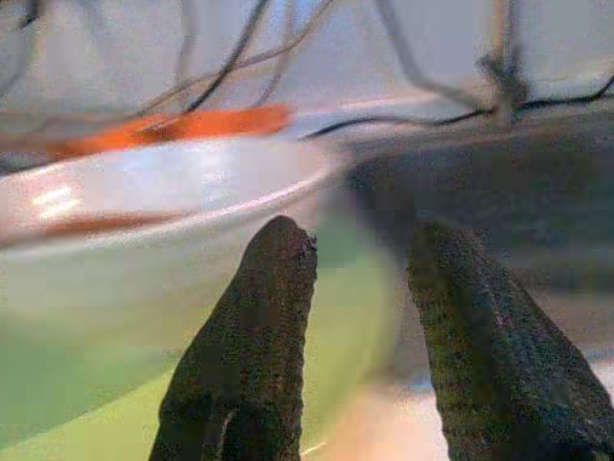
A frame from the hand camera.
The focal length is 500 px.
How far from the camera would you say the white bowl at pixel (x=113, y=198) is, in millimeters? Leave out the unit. 249
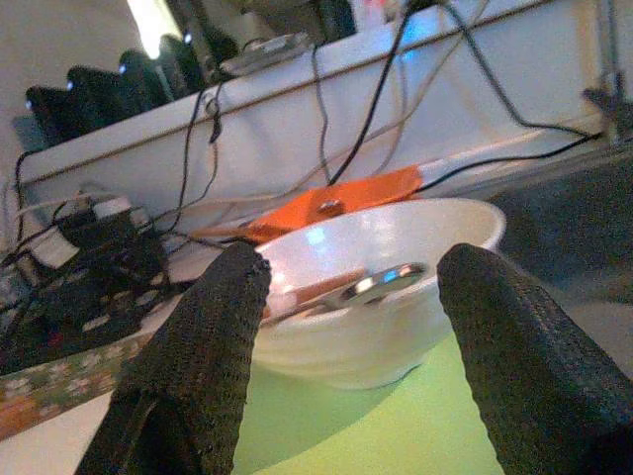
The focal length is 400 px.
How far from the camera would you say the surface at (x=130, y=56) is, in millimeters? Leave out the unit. 631
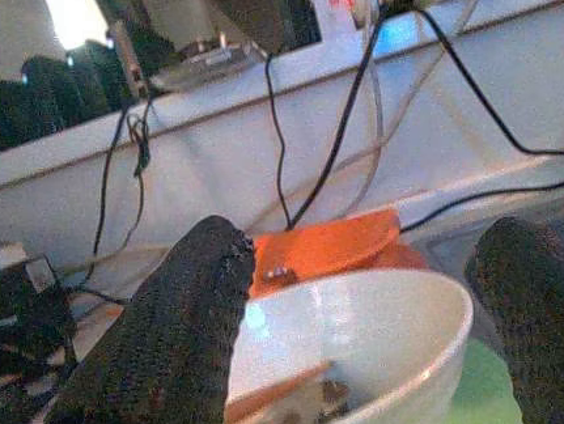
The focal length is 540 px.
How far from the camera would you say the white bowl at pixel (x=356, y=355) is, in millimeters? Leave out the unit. 264
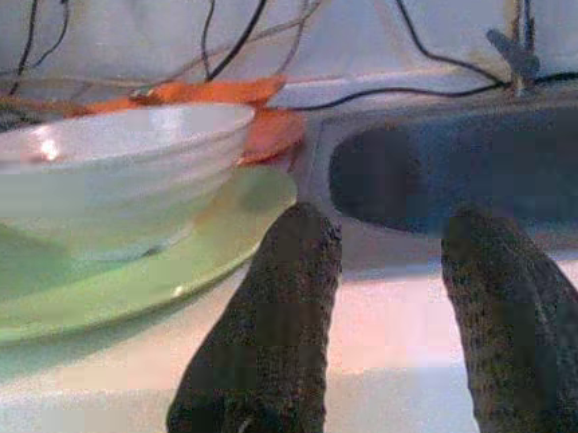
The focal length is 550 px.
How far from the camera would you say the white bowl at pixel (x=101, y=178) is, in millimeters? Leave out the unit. 252
